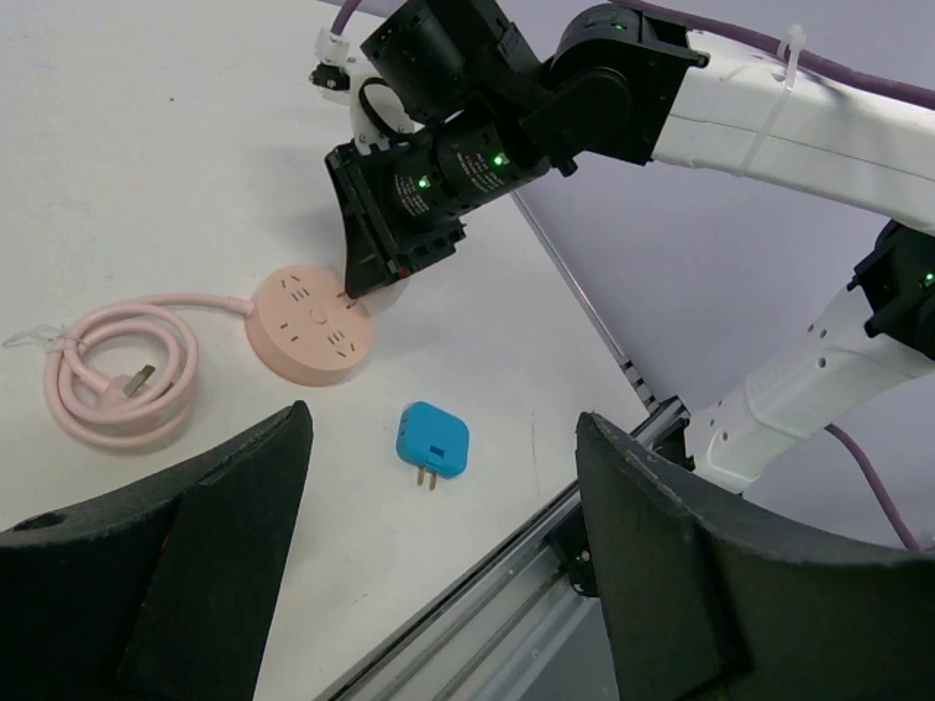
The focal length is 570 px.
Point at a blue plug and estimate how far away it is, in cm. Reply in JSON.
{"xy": [433, 438], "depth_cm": 49.9}
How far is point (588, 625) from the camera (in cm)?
52.4
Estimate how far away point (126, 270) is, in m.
0.416
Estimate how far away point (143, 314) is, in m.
0.408
